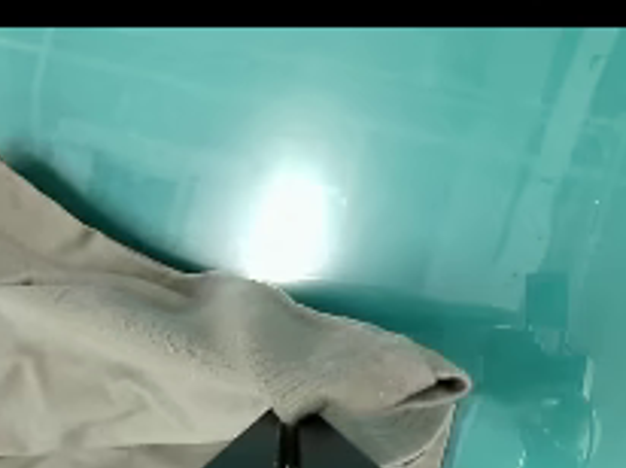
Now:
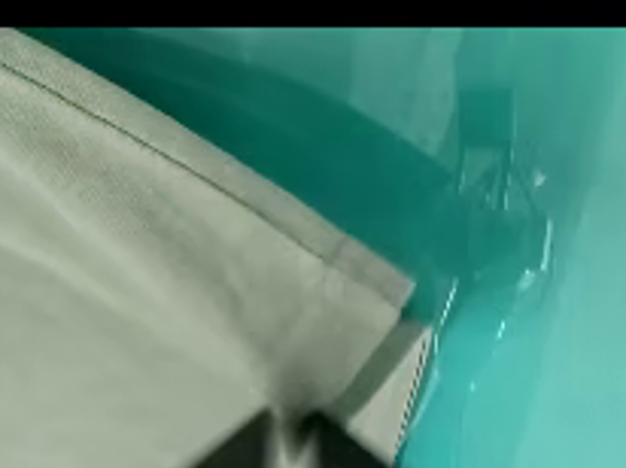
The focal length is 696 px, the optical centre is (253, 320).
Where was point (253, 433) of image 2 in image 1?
on the gripper
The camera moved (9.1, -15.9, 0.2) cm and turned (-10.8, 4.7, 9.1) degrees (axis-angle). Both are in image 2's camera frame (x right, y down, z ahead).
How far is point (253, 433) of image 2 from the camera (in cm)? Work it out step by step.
Match in image 1: it moves with the camera, so can't triangulate
Estimated depth ≈ 15.0 cm
